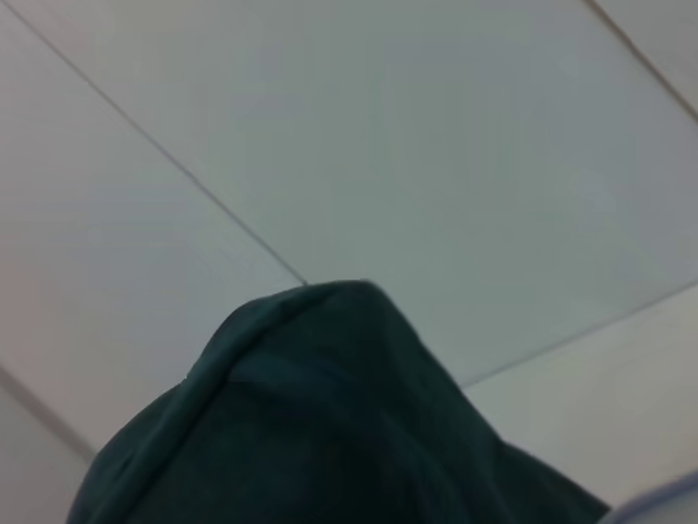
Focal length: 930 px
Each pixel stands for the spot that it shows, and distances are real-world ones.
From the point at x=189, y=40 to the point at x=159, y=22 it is 2.5 cm.
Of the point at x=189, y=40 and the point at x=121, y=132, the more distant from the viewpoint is the point at x=121, y=132.
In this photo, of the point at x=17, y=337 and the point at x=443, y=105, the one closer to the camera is the point at x=443, y=105.
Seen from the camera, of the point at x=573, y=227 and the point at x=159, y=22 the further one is the point at x=159, y=22.
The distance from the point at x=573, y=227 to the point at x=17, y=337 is 100.0 cm.
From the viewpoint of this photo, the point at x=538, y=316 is 65.1 cm away.
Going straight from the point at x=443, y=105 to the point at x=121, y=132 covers 32.8 cm.
